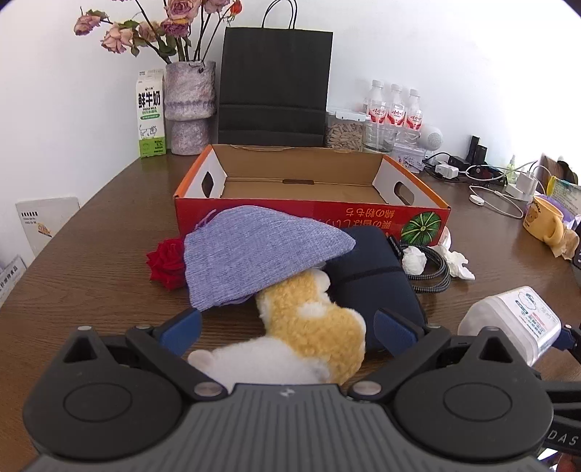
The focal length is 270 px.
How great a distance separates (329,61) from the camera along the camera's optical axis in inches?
20.64

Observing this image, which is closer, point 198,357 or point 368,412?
point 368,412

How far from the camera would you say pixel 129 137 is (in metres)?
0.681

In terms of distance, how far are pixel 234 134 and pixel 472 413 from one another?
2.188ft

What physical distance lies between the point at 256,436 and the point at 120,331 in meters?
0.221

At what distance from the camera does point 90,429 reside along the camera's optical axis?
35 millimetres

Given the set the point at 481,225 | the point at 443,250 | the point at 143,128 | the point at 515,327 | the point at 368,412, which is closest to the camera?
the point at 368,412

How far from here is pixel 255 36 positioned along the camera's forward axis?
0.493m

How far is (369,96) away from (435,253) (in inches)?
21.57

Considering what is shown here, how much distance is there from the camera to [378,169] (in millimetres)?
502

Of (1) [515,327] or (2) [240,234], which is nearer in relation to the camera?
(1) [515,327]

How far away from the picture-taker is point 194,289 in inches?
8.78

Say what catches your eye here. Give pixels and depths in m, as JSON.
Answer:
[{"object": "plush toy", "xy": [308, 341], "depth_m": 0.155}]

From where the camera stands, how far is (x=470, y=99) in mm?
669

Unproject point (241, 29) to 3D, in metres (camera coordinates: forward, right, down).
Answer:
(0.482, -0.109, -0.497)

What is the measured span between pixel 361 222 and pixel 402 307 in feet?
0.383

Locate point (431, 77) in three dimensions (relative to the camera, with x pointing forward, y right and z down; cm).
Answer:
(63.7, 44.1, -51.4)

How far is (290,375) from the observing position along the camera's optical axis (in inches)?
5.69
